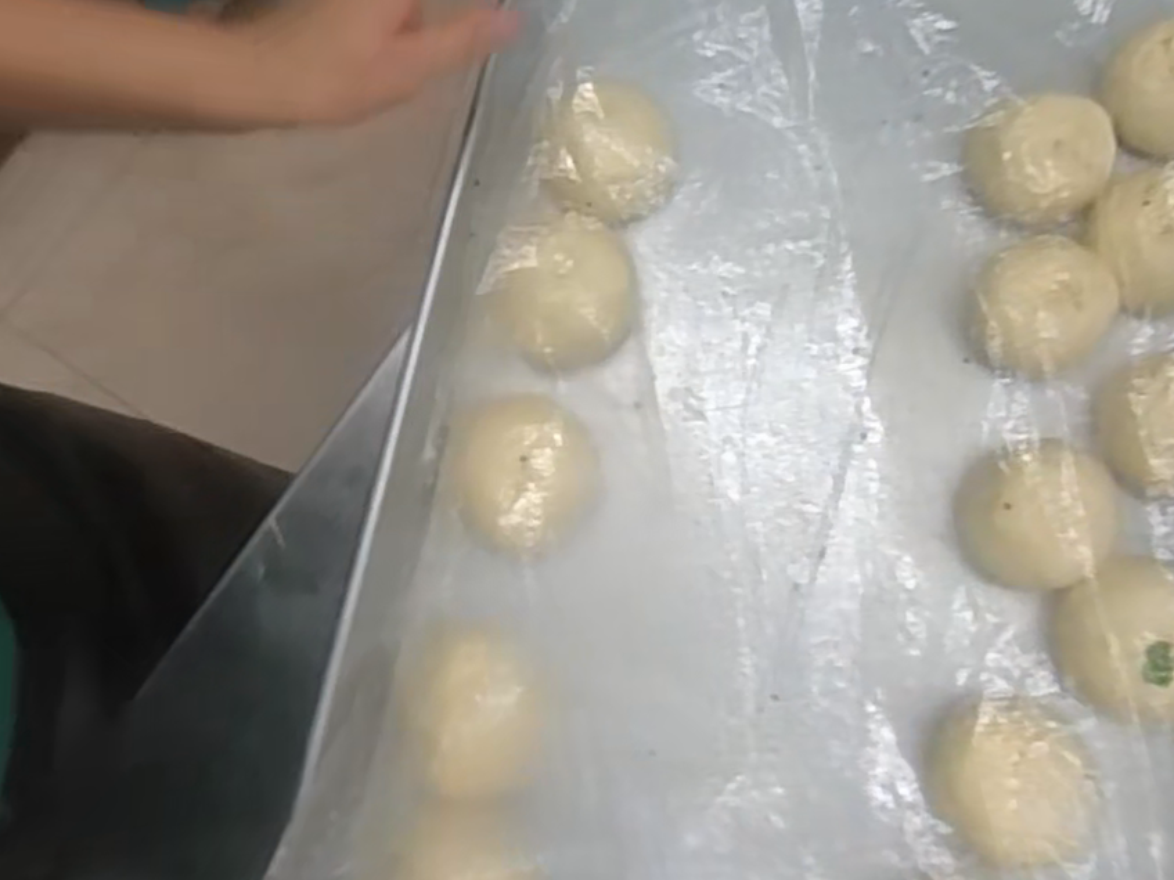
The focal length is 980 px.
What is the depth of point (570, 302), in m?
0.443
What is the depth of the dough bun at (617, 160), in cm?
47.5
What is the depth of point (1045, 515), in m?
0.416
